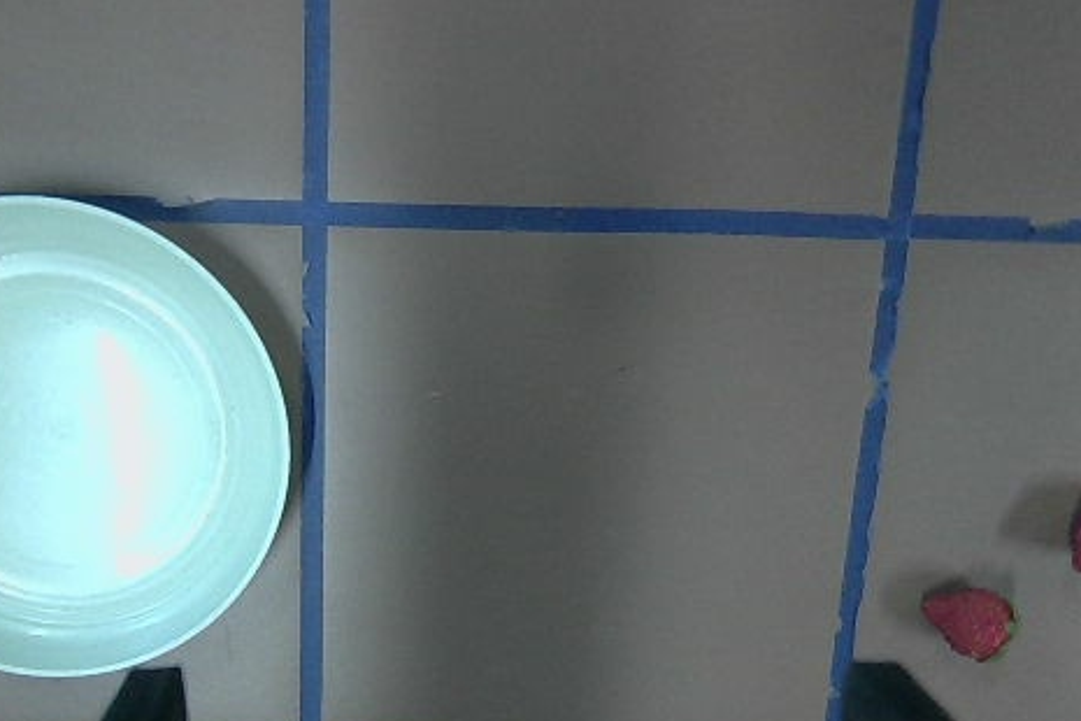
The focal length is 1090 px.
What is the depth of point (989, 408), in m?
0.460
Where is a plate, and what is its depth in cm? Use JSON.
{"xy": [45, 429], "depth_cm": 44.9}
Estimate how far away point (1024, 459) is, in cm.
46.6
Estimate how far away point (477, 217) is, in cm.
43.5
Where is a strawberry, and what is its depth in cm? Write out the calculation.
Position in the image: (975, 619)
Endpoints: (947, 639), (994, 592)
Span in pixels = √((994 - 947)² + (639 - 592)²) = 66 px
Physical span ≈ 2.8 cm
Distance = focal length · physical span / span in pixels = 1090 · 2.8 / 66 = 46.2 cm
